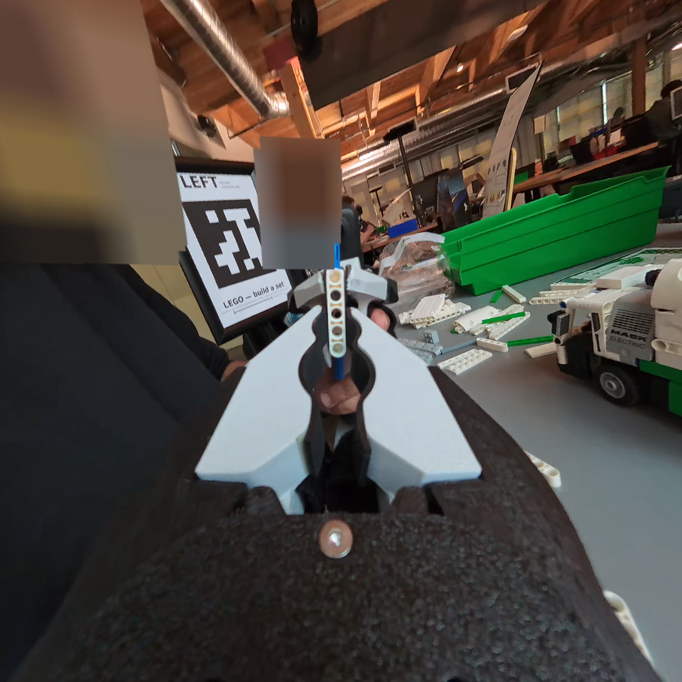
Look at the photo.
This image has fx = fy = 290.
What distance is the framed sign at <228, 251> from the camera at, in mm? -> 535mm.
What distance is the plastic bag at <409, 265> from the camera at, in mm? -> 544mm.
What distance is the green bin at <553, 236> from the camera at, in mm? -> 444mm.
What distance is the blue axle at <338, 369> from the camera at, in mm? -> 155mm.
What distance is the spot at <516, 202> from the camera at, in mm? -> 3771mm.
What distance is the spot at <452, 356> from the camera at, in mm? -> 339mm.
